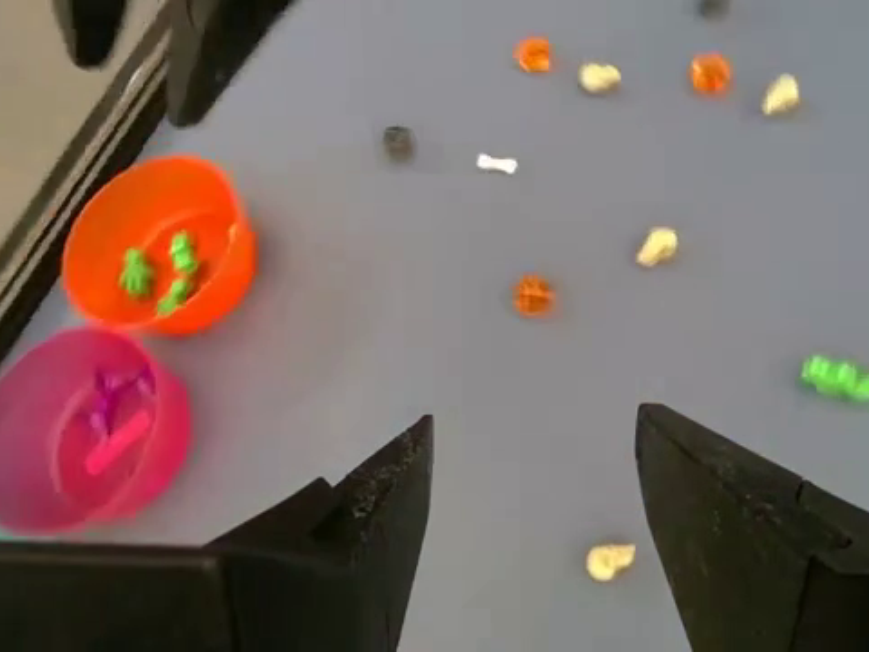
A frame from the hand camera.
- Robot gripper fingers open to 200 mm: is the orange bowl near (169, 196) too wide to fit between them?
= Nope
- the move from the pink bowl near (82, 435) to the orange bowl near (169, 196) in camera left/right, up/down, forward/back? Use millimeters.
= 37 to the right / 158 up / 35 forward
